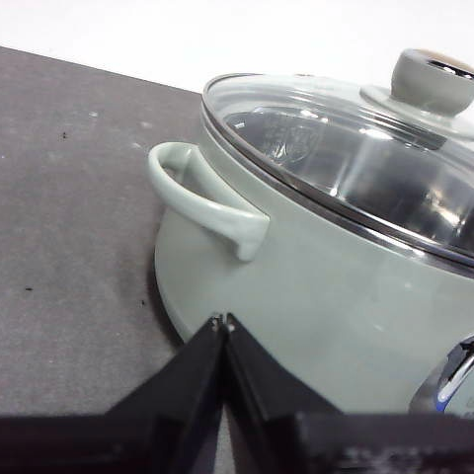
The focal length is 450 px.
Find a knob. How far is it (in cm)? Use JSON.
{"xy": [431, 81], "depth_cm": 23.3}
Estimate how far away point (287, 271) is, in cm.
20.0
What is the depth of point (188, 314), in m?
0.255
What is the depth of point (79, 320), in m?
0.279
